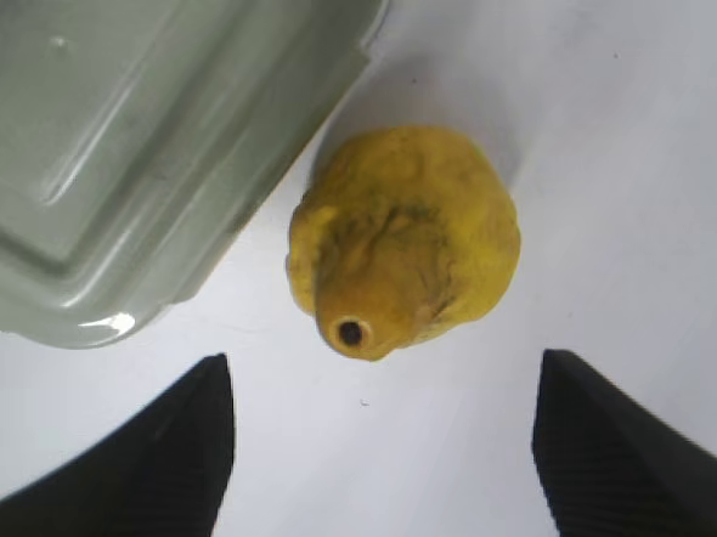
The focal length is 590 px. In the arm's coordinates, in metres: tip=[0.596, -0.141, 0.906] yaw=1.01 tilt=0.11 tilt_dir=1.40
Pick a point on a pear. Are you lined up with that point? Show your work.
Pear: at (408, 243)
Where the gripper would land: (377, 355)
Offset right in the image ~ 0.010 m
Offset up in the image ~ 0.020 m
Image right, in the arm's axes = (cos(yaw), sin(yaw)) = (cos(1.01), sin(1.01)) = (0.532, 0.847)
Image up, in the arm's axes = (-sin(yaw), cos(yaw)) = (-0.847, 0.532)
Move = offset right * image right + offset up * image up = 0.010 * (0.532, 0.847) + 0.020 * (-0.847, 0.532) = (-0.012, 0.019) m
Target = tip + move = (0.596, -0.141) + (-0.012, 0.019) = (0.584, -0.122) m
Distance to move = sqrt((-0.012)**2 + 0.019**2) = 0.022 m
Lined up (within 0.02 m)? 0.022 >= 0.02, so no
